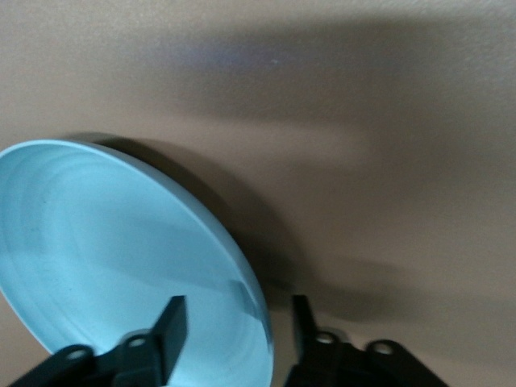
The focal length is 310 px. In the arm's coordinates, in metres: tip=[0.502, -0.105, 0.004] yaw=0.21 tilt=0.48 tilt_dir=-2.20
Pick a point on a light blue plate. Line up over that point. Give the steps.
Light blue plate: at (105, 238)
Going straight down, the gripper lands at: (245, 297)
Error right in the picture: about -0.096 m
Error up in the picture: about 0.016 m
Picture right, in the arm's axes = (cos(yaw), sin(yaw)) = (cos(0.21), sin(0.21)) = (0.978, 0.208)
Picture up, in the arm's axes = (-sin(yaw), cos(yaw)) = (-0.208, 0.978)
Move = error right * picture right + error up * picture up = -0.096 * (0.978, 0.208) + 0.016 * (-0.208, 0.978) = (-0.097, -0.004) m
New position = tip + move = (0.502, -0.105) + (-0.097, -0.004) = (0.405, -0.109) m
Length of the move = sqrt((-0.097)^2 + (-0.004)^2) = 0.097 m
Lined up before moving (within 0.02 m)? 0.097 >= 0.02, so no
